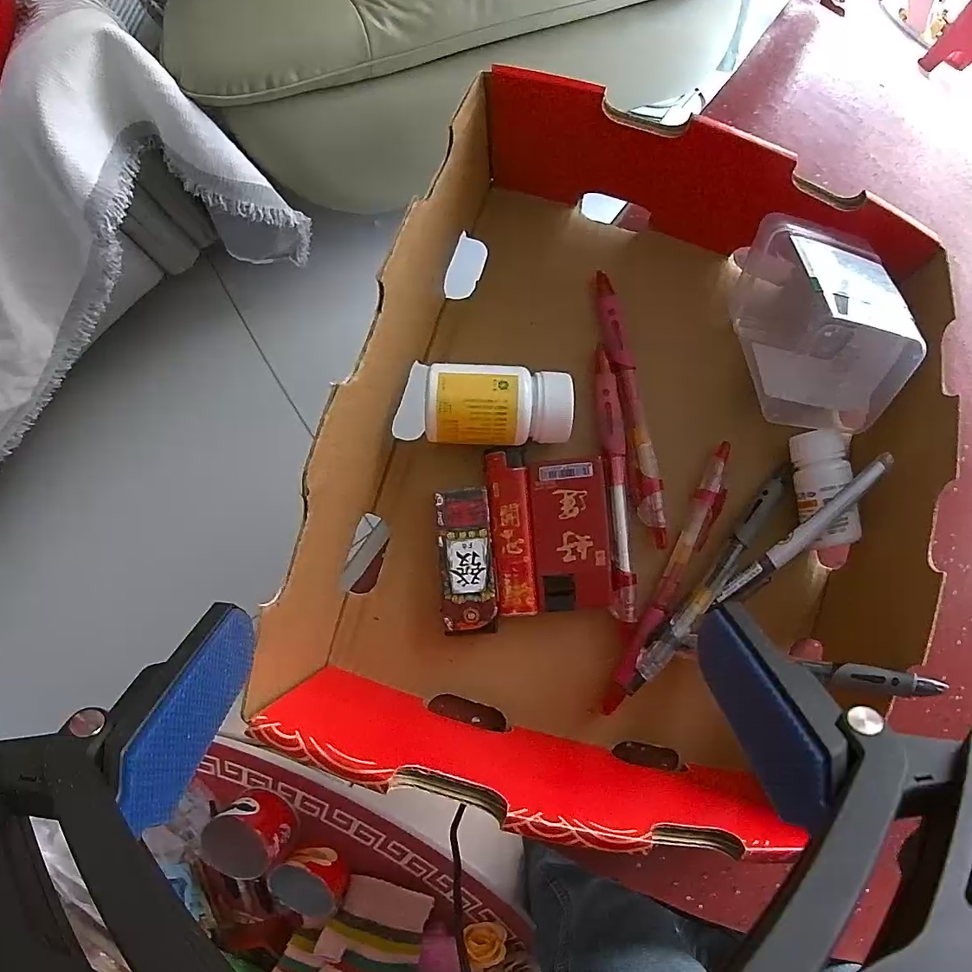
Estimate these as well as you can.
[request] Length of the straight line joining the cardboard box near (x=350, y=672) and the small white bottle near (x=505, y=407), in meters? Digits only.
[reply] 0.142
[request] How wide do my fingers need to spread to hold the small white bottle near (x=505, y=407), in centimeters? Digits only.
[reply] 3.3
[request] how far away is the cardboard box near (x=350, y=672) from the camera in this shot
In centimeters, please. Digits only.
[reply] 23.1
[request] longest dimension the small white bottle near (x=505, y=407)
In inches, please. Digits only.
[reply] 2.4
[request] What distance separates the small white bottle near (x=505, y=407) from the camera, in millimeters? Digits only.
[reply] 213
